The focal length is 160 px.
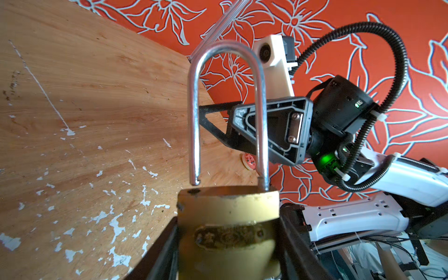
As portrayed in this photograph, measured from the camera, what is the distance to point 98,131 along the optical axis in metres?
0.283

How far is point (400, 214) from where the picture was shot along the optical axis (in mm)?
319

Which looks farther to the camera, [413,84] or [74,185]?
[413,84]

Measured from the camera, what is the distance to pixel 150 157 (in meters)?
0.336

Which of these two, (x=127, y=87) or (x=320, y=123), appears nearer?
(x=320, y=123)

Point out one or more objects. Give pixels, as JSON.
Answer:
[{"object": "fat yellow brass padlock", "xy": [227, 213]}]

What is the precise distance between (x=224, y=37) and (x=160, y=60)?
1.180 feet

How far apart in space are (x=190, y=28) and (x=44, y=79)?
0.581 metres

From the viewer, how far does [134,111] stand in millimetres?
366

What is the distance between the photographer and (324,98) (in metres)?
0.221

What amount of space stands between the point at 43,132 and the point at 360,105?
431mm

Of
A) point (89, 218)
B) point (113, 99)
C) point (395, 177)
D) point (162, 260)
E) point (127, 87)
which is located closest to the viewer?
point (162, 260)

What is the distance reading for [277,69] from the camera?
0.197 m

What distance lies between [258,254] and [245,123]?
0.278ft

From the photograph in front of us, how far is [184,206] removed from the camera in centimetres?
8.3

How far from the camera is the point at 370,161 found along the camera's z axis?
24.7 centimetres

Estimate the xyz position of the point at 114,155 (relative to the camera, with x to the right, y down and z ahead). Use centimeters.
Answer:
(-20.3, 3.6, 28.0)

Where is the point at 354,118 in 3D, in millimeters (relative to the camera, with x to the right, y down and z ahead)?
(166, -20, 205)
